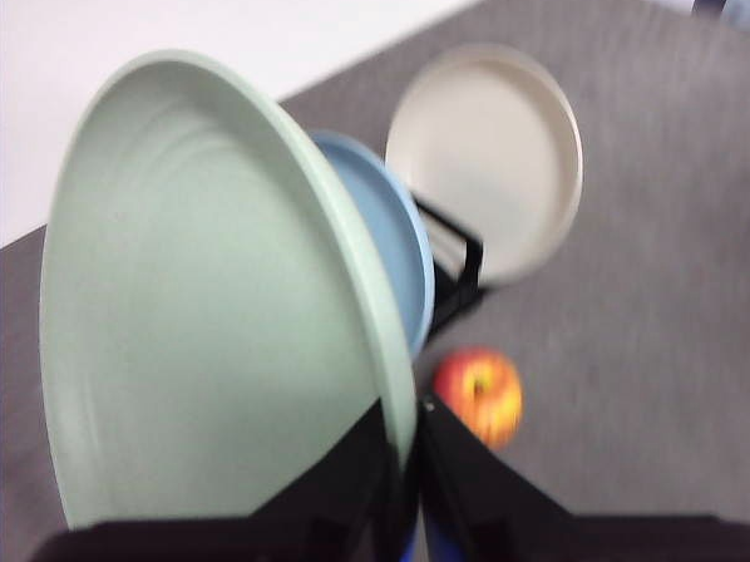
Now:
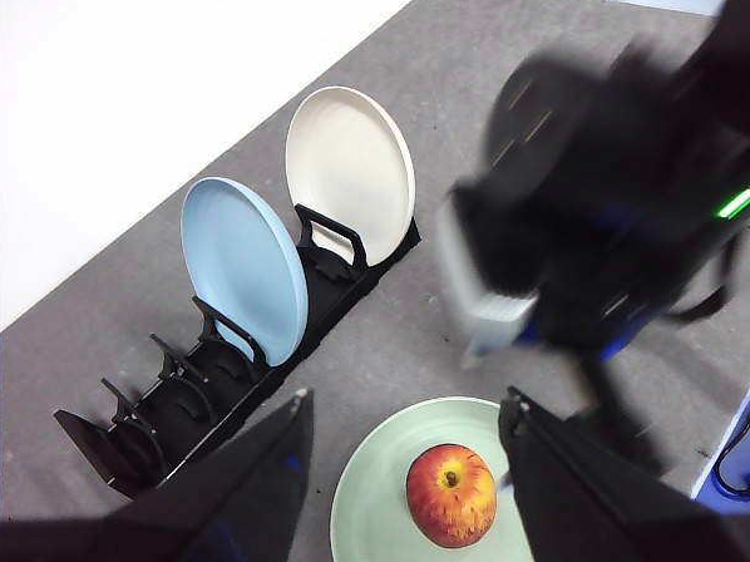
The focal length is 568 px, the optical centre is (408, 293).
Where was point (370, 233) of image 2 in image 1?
[488, 243]
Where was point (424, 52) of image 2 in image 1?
[537, 40]
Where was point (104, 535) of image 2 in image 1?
on the gripper
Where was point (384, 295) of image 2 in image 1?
[486, 322]
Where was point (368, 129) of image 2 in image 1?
[521, 113]
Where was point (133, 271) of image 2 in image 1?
hidden
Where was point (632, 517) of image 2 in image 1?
on the gripper
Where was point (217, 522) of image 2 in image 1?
on the gripper
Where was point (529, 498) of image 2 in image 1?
on the gripper
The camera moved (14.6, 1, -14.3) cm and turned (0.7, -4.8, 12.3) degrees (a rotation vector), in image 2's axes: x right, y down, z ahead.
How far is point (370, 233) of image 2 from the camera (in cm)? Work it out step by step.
Same point in image 1: (488, 243)
Lens distortion: small
Corrected for the turn = (488, 243) rotated by (-0.7, 4.8, -12.3) degrees = (525, 228)
Shift in x = 525 − 370 = 155 px
Pixels from centre = 525 − 408 = 117 px
Depth = (focal length × move right − pixels from centre × move ahead) / shift = (568 × 14.6 − 117 × (-14.3)) / 155 = (8292.8 − (-1673.1)) / 155 = 9965.9 / 155 = 64.3 cm
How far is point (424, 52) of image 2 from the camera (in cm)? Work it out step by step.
Same point in image 1: (537, 40)
Lens distortion: small
Corrected for the turn = (537, 40) rotated by (-0.7, 4.8, -12.3) degrees = (529, 17)
Shift in x = 529 − 424 = 105 px
Pixels from centre = 529 − 408 = 121 px
Depth = (focal length × move right − pixels from centre × move ahead) / shift = (568 × 14.6 − 121 × (-14.3)) / 105 = (8292.8 − (-1730.3)) / 105 = 10023.1 / 105 = 95.5 cm
